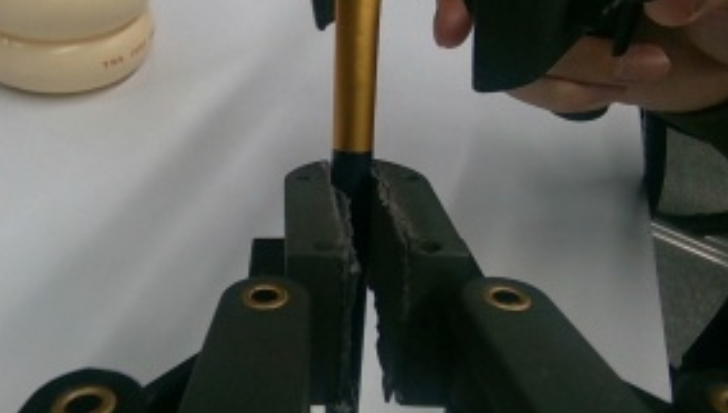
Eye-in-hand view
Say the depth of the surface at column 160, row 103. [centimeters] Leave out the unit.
29.2

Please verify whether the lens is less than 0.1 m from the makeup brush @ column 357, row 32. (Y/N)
Y

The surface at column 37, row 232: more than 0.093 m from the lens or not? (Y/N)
Y

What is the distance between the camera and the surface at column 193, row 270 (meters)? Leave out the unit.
0.233

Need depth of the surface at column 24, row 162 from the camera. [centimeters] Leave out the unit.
24.2

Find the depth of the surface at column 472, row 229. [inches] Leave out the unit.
11.7

